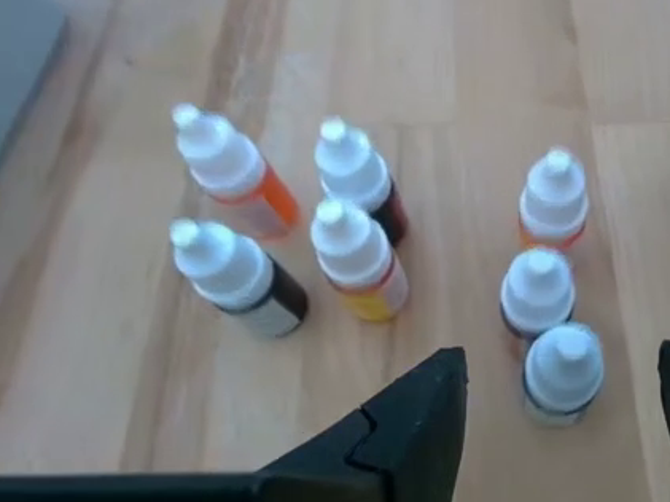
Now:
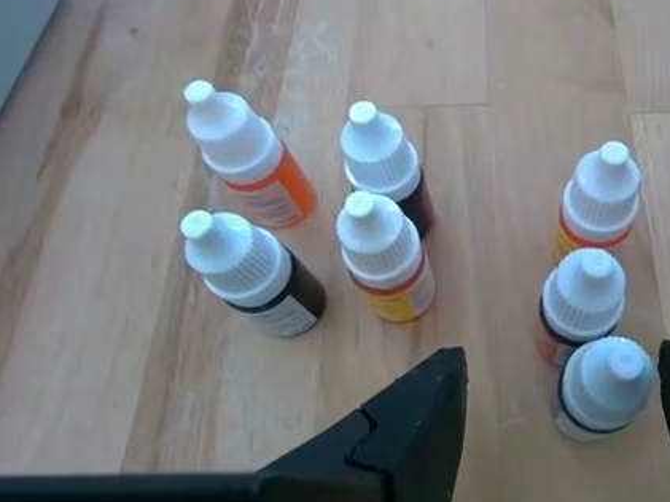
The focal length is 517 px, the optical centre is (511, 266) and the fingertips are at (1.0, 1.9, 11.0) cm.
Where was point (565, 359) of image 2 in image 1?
[526, 350]
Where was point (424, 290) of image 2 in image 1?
[396, 291]
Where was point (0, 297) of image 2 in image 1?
[8, 306]
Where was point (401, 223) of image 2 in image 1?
[369, 228]
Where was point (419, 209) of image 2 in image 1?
[392, 218]
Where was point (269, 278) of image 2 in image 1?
[252, 281]
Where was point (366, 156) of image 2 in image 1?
[339, 169]
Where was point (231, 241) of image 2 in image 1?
[215, 247]
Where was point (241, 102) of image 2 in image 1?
[225, 123]
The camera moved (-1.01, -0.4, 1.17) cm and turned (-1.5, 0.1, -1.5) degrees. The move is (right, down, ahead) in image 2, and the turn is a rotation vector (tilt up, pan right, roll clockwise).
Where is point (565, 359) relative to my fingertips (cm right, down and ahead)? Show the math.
Same point in image 1: (526, 350)
Lens distortion: small
Corrected for the turn = (526, 350) rotated by (1.5, -0.1, 1.5) degrees = (523, 337)
Disparity in x = 523 - 565 = -42 px
Pixels from centre = 523 - 511 = 12 px
Depth = (focal length * move right - pixels from centre * move ahead) / disparity = (517 * (-1.01) - 12 * 1.17) / (-42) = (-522.17 - 14.04) / (-42) = -536.21 / (-42) = 12.8 cm
Right of the camera = (x - centre x) * depth / focal length = (565 - 511) * 12.8 / 517 = 1.3 cm
Down from the camera = (y - centre y) * depth / focal length = (359 - 266) * 12.8 / 517 = 2.3 cm
Offset = (right, down, depth) - fingertips = (1.3, 2.3, 12.8) - (1.0, 1.9, 11.0) = (0.3, 0.4, 1.8) cm
Would the fingertips close on that exact spot? no
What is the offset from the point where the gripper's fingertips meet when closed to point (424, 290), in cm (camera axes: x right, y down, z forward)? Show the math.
Same point in image 1: (396, 291)
Lens distortion: small
Corrected for the turn = (396, 291) rotated by (1.5, -0.1, 1.5) degrees = (395, 274)
Disparity in x = 395 - 424 = -29 px
Pixels from centre = 395 - 511 = -116 px
Depth = (focal length * move right - pixels from centre * move ahead) / disparity = (517 * (-1.01) - (-116) * 1.17) / (-29) = (-522.17 - (-135.72)) / (-29) = -386.45 / (-29) = 13.3 cm
Right of the camera = (x - centre x) * depth / focal length = (424 - 511) * 13.3 / 517 = -2.2 cm
Down from the camera = (y - centre y) * depth / focal length = (290 - 266) * 13.3 / 517 = 0.6 cm
Offset = (right, down, depth) - fingertips = (-2.2, 0.6, 13.3) - (1.0, 1.9, 11.0) = (-3.2, -1.3, 2.3) cm
Would the fingertips close on that exact spot? no
